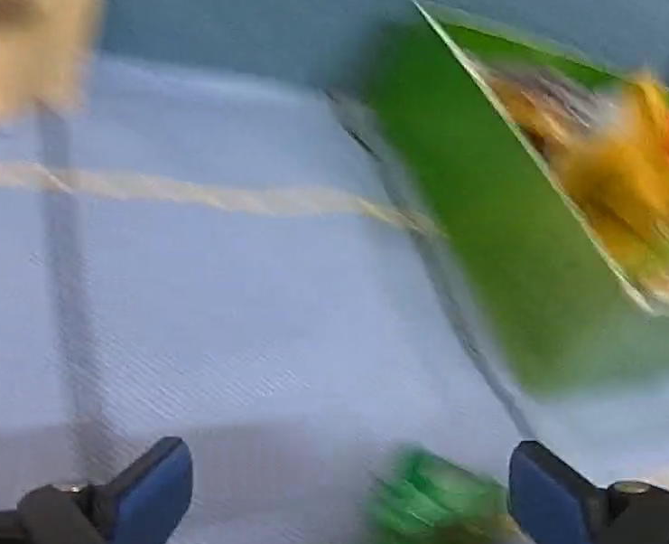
- Depth estimate for the surface at (239,295), please.
- 248 millimetres
- Measure the straight-line distance from the surface at (239,295) to the surface at (87,103).
- 122 millimetres
- Out of the surface at (316,469) and the surface at (615,75), which is closer in?
- the surface at (316,469)
- How much distance separates the camera from the surface at (445,170)?
- 334 millimetres
- Answer this for the image: the surface at (467,90) closer to the camera than the surface at (383,535)? Answer yes or no.
- no
